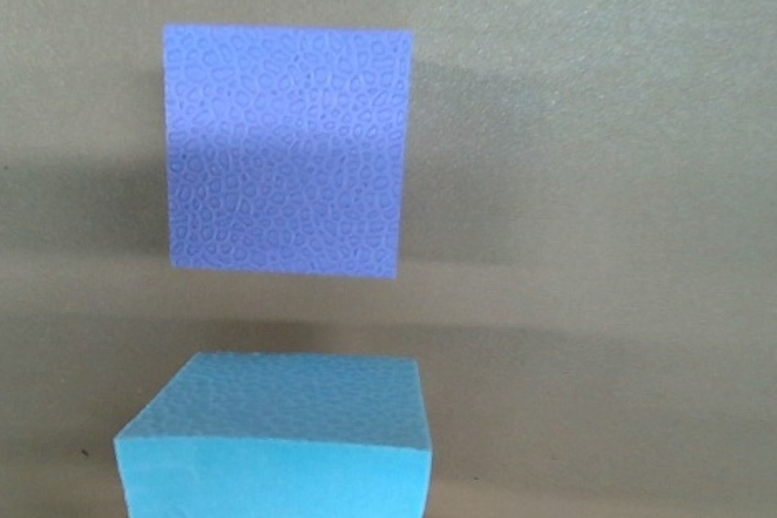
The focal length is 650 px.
**With image rows numbered from the top starting at zero, is the row number of the purple block at (286, 117) larger than that of the blue block at (276, 469)?**
No

**If this image were a map with north pointing down, which of the blue block at (276, 469) or the purple block at (286, 117) would lie further north?**
The blue block

